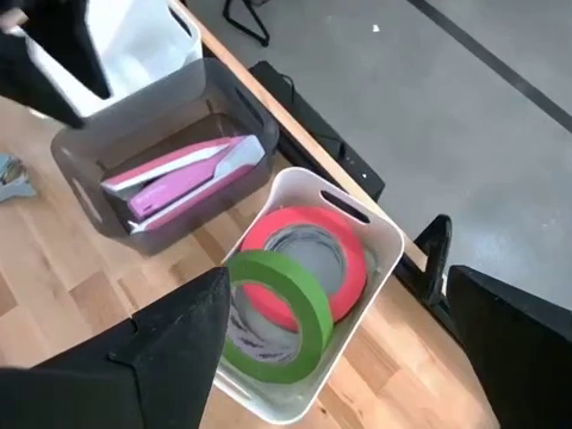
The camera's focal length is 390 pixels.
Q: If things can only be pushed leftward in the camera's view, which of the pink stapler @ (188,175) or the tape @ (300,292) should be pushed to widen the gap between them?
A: the pink stapler
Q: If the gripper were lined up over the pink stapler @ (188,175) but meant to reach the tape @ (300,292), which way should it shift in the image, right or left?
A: right
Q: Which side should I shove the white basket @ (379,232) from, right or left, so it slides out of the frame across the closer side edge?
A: left
